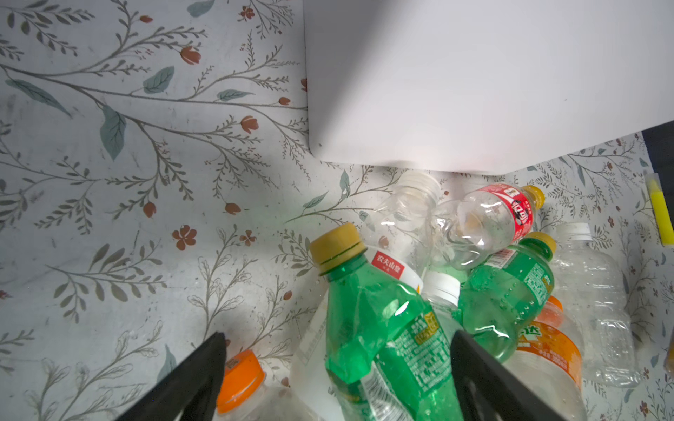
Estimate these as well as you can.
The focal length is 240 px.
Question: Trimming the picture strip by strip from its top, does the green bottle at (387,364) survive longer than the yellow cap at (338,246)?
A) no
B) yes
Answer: B)

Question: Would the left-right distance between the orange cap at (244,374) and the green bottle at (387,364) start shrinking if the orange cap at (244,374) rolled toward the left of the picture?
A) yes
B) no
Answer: B)

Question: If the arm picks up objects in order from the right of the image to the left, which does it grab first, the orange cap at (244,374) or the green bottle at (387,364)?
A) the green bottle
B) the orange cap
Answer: A)

